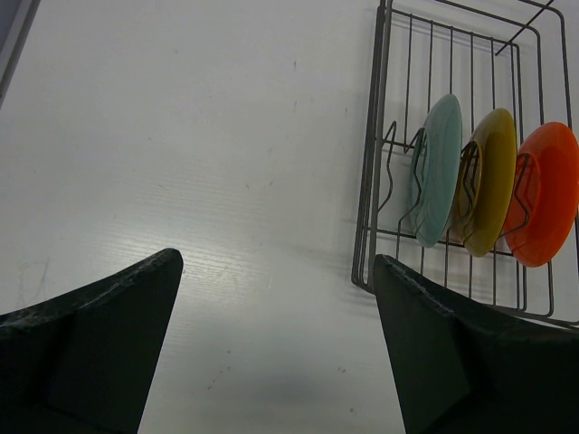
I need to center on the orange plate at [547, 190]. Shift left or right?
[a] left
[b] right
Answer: b
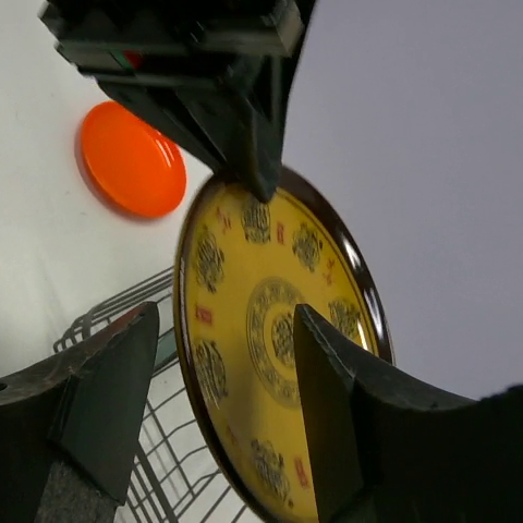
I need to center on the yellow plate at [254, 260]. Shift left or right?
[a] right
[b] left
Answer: a
